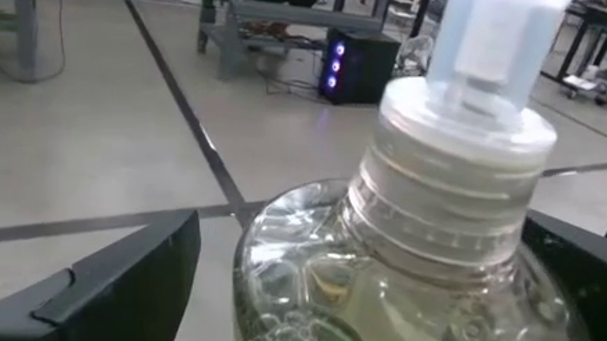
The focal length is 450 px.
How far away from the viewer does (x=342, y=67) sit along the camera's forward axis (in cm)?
306.1

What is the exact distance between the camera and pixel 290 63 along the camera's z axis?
3.732 m

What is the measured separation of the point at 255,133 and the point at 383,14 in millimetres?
1669

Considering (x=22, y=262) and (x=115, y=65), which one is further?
(x=115, y=65)

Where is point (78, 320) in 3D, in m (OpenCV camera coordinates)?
(-0.031, 0.020, 0.063)

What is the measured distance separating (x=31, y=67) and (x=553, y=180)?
3.153m

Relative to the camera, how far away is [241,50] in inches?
125.77

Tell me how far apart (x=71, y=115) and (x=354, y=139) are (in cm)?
152.3

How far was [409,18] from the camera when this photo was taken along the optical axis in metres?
4.063

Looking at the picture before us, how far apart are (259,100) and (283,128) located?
386mm

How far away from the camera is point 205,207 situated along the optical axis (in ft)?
5.927

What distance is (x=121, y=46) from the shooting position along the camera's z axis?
3.194 m

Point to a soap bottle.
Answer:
[449, 273]

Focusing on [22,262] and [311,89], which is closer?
[22,262]

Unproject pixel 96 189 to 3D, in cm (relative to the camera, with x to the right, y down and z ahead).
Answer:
(-80.5, 7.1, 178.0)

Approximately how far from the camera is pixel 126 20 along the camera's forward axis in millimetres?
3790

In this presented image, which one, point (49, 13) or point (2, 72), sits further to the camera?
point (49, 13)

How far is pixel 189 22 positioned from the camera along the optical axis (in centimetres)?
419.7
